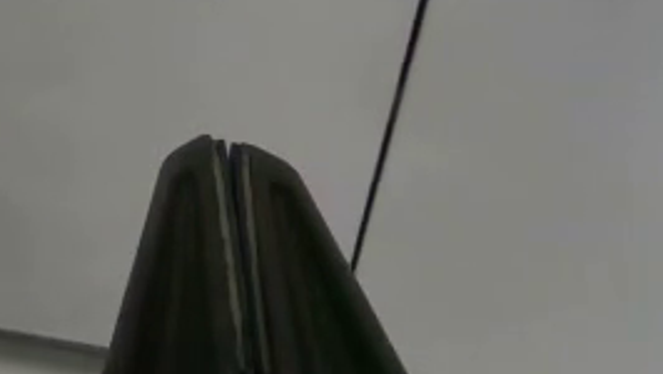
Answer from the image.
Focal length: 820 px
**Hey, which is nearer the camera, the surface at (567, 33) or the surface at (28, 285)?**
surface at (567, 33)

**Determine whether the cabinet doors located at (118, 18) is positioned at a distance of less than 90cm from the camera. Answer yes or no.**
Yes

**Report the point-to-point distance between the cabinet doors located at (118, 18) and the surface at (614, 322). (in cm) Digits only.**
44.6

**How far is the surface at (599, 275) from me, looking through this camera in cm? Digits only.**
62.4

